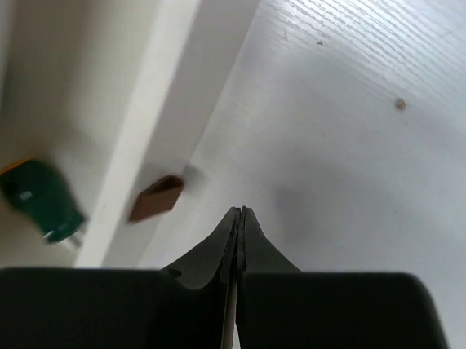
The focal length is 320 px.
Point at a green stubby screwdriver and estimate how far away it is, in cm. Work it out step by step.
Pixel: (39, 201)
Edge pixels: (14, 163), (73, 234)
Apparent span = √((73 - 14)² + (234 - 163)²) = 92 px
Real span ≈ 6.4 cm
Depth = focal length × real span / apparent span = 320 × 6.4 / 92 = 22.3 cm
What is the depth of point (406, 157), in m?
0.180
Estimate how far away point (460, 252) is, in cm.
19.4
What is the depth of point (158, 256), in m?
0.250
